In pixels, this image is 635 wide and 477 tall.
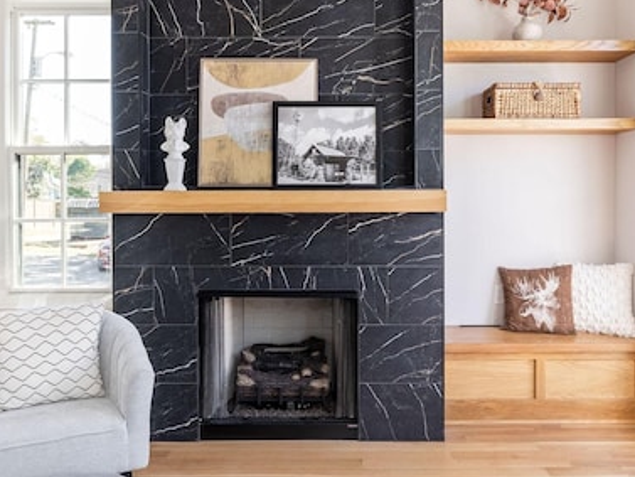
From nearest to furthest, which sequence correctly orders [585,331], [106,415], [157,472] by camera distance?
1. [106,415]
2. [157,472]
3. [585,331]

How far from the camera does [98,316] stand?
2.64 meters

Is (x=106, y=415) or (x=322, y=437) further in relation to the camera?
(x=322, y=437)

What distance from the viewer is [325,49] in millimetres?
3129

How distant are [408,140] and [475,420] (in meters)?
1.55

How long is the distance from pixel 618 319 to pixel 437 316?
110 centimetres

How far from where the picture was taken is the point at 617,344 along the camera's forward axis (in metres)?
3.21

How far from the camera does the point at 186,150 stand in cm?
314

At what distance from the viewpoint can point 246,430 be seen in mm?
3156

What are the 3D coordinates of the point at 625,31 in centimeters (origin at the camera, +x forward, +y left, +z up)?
(329, -177, 119)

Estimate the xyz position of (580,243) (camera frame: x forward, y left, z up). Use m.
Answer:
(3.53, -1.57, -0.03)

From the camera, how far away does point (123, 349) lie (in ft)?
7.90

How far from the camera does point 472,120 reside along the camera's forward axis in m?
3.17

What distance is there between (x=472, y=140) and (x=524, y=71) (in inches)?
20.5

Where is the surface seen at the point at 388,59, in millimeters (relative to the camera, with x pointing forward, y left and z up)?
(3122, -378, 953)

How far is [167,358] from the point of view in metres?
3.14

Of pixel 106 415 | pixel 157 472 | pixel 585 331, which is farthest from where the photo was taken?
pixel 585 331

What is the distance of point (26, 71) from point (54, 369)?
7.02 ft

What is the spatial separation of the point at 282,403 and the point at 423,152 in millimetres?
1539

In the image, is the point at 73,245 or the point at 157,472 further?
the point at 73,245

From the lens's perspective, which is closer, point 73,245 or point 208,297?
point 208,297

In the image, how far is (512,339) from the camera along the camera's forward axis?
10.8 ft

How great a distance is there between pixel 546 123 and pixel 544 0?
2.34 feet
